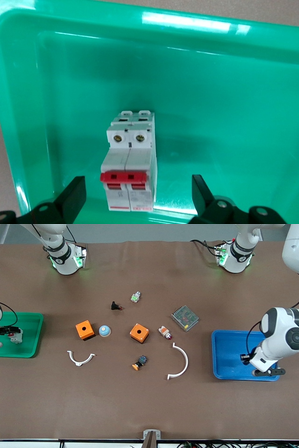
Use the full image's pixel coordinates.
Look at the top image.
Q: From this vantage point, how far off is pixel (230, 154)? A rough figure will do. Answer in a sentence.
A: From where the picture was taken, pixel (230, 154) is about 19 cm away.
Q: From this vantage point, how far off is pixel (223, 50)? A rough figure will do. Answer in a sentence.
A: From where the picture was taken, pixel (223, 50) is about 15 cm away.
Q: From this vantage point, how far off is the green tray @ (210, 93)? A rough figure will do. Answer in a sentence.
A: From where the picture was taken, the green tray @ (210, 93) is about 17 cm away.
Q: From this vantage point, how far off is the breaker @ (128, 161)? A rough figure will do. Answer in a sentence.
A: From where the picture was taken, the breaker @ (128, 161) is about 13 cm away.
